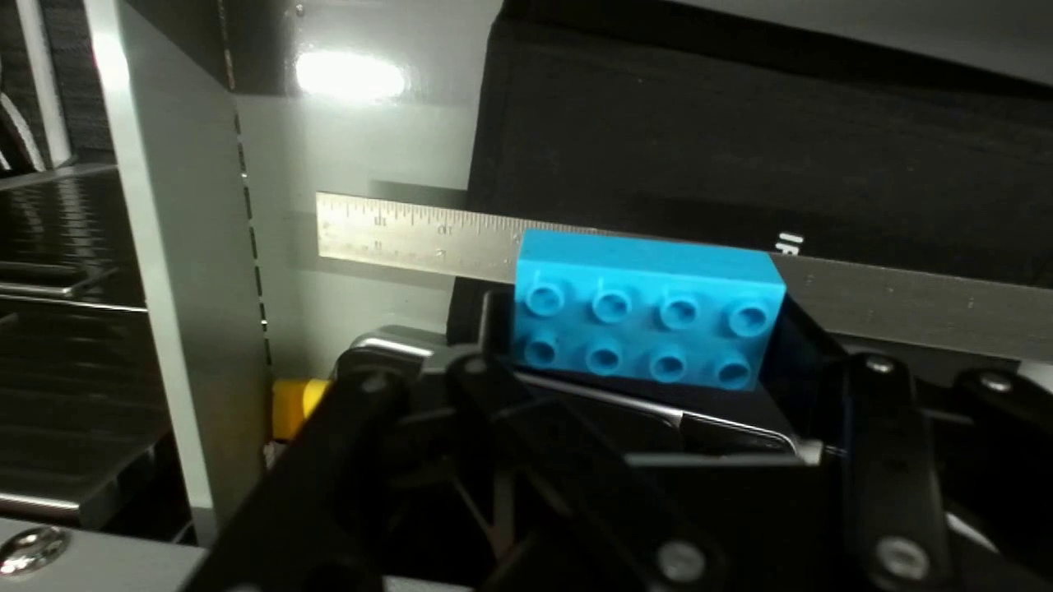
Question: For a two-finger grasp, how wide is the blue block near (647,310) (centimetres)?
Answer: 3.7 cm

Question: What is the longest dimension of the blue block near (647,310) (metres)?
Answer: 0.063 m

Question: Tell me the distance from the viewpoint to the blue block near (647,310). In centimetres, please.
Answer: 14.7 cm

